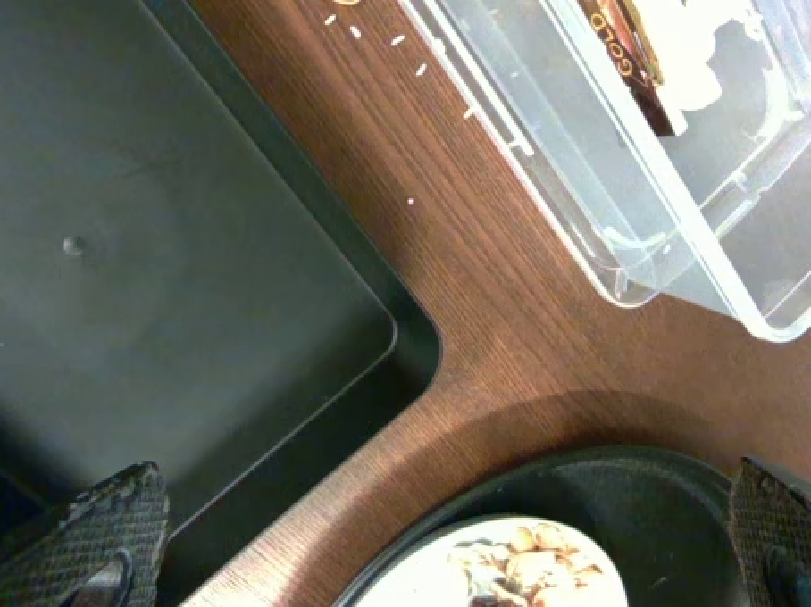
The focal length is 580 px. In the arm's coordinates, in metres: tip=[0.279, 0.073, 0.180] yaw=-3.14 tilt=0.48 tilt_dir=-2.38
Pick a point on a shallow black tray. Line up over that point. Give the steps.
Shallow black tray: at (149, 306)
Going straight down, the gripper lands at: (309, 307)
Gap right in the picture ≈ -0.067 m
Gap up in the picture ≈ 0.003 m
Picture right, in the arm's axes = (cos(yaw), sin(yaw)) = (cos(-3.14), sin(-3.14)) = (-1.000, -0.002)
Picture up, in the arm's axes = (-sin(yaw), cos(yaw)) = (0.002, -1.000)
Move = gap right × picture right + gap up × picture up = -0.067 × (-1.000, -0.002) + 0.003 × (0.002, -1.000) = (0.067, -0.003) m
Target = tip + move = (0.279, 0.073) + (0.067, -0.003) = (0.346, 0.070) m
Length of the move = √(0.067² + (-0.003)²) = 0.067 m
Lined up to begin with (within 0.02 m)? 0.067 ≥ 0.02, so no
